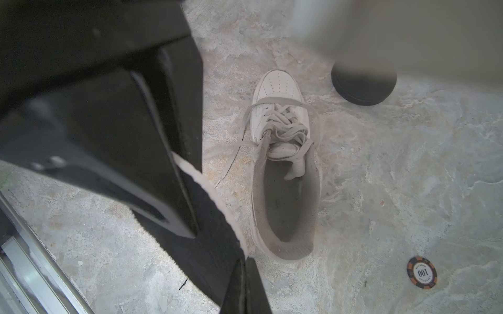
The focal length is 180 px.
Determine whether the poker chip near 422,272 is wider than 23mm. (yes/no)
Yes.
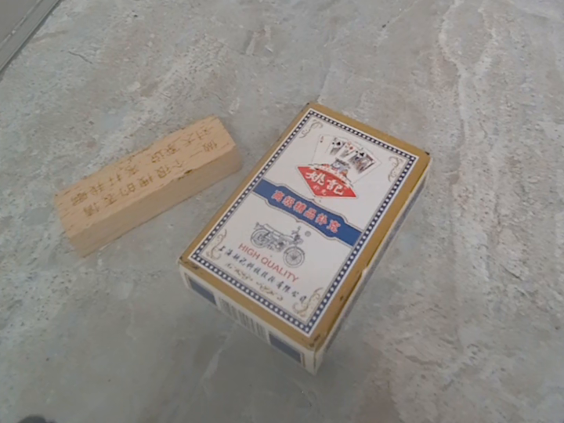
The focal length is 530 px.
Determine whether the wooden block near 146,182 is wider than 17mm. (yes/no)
Yes.
